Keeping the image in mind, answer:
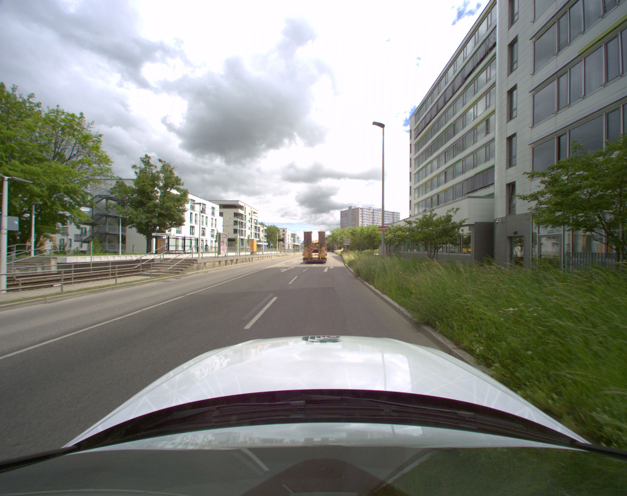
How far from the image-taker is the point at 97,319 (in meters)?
5.27

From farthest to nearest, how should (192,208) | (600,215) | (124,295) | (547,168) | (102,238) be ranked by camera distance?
(192,208) → (102,238) → (124,295) → (547,168) → (600,215)

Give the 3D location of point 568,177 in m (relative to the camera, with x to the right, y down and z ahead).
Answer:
(6.46, -1.77, 6.05)

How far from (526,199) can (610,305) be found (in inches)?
223

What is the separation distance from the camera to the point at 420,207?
49.4m

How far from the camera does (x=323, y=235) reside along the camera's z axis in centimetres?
2436

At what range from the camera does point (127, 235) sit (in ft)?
138

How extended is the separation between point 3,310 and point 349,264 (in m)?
16.2

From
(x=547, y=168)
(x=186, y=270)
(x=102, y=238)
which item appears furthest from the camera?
(x=102, y=238)

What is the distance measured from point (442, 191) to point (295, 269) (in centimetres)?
3350

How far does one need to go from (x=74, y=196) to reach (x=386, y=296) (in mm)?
35810

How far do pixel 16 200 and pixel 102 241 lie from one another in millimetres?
24239

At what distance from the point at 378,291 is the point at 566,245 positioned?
1265 cm

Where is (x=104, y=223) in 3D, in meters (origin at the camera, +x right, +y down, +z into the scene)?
(-36.55, -3.96, 40.22)

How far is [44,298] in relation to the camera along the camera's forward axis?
7042 millimetres

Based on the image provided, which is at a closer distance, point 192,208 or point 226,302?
point 226,302

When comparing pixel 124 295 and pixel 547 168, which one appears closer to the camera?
pixel 547 168

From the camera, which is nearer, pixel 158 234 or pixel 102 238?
pixel 158 234

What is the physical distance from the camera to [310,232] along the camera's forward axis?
24307 mm

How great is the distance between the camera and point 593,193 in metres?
5.49

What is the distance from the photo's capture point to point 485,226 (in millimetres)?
20096

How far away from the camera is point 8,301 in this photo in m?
6.51

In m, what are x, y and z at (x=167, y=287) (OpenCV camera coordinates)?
(-6.45, 1.71, 10.05)
